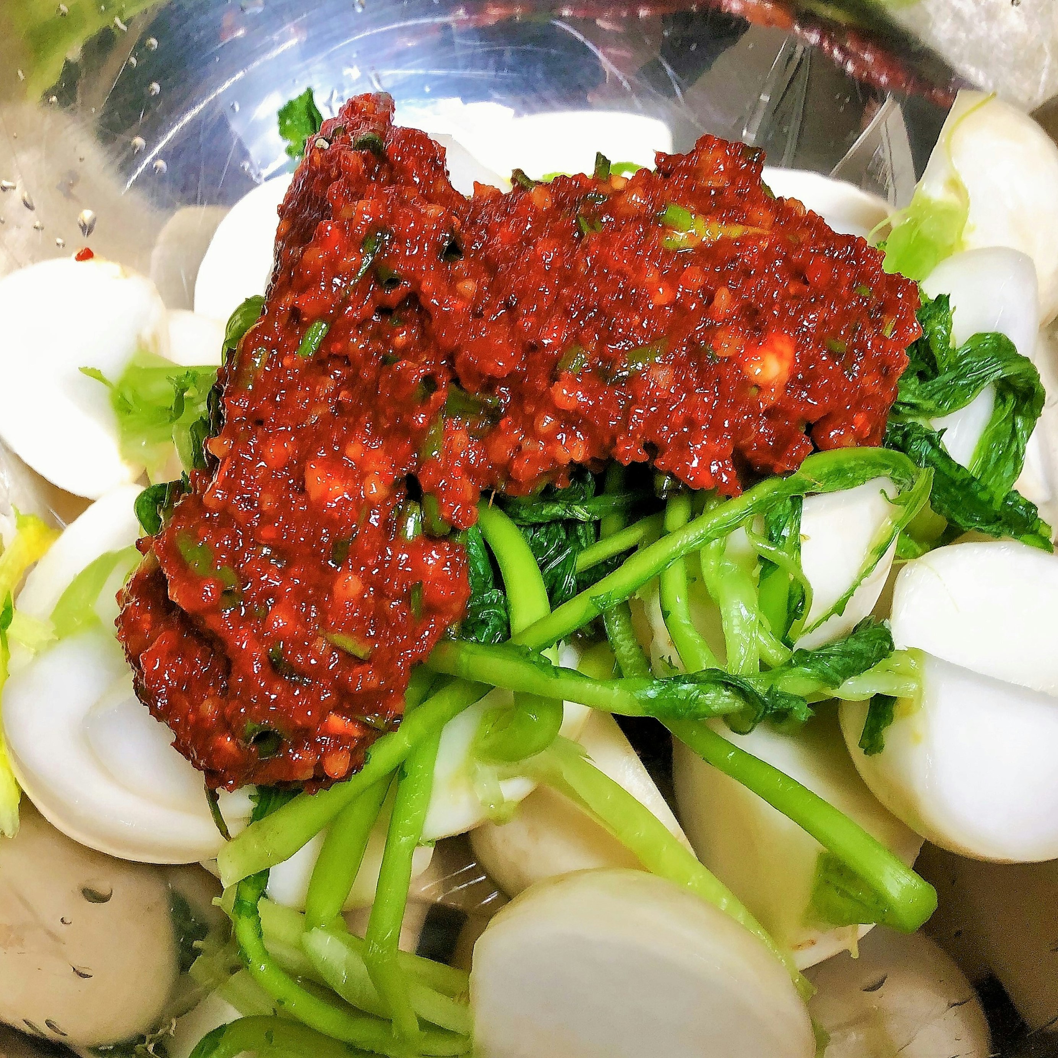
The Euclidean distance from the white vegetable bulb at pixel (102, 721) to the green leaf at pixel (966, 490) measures 0.144 metres.
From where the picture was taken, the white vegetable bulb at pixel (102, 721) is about 0.188 metres away.
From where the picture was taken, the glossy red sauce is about 0.176 metres away.
